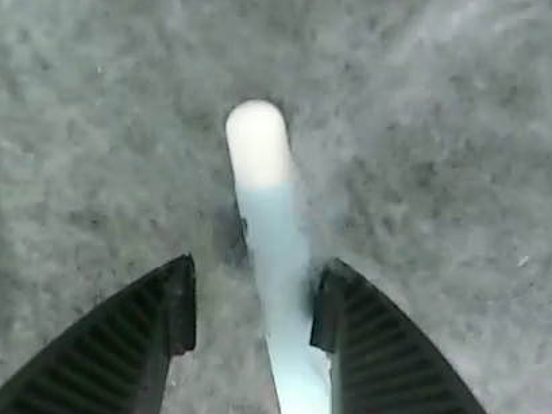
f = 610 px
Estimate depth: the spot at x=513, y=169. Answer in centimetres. Somewhere near 12.3 centimetres.
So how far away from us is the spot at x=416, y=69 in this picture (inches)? It's about 4.5 inches away.
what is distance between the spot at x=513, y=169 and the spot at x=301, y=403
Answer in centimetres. About 6.9 centimetres.
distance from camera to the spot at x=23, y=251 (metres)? I'd say 0.127 metres.
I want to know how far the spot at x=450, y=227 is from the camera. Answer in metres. Around 0.128 metres.
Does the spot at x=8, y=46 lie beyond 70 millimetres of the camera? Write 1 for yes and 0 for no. 1
